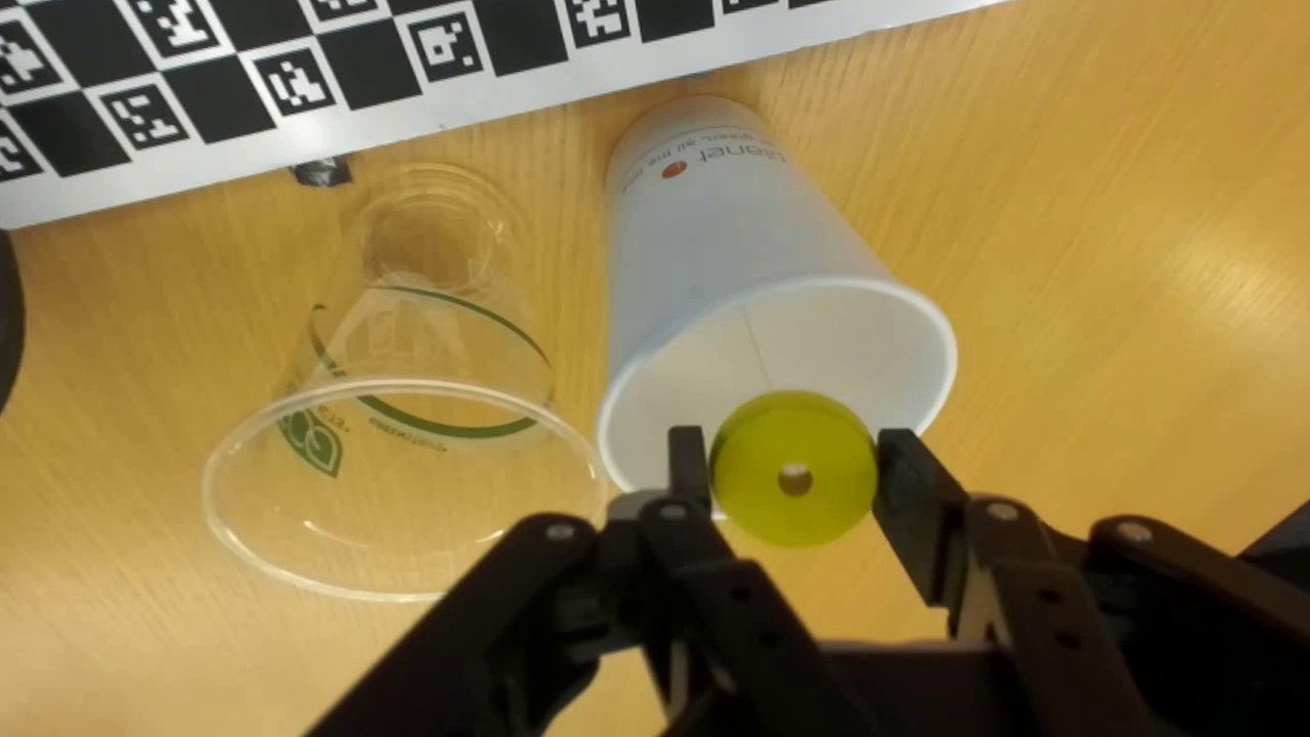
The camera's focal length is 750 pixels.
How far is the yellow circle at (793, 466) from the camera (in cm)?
16.6
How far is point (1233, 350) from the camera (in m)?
0.38
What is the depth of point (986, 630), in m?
0.10
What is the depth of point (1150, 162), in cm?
28.1
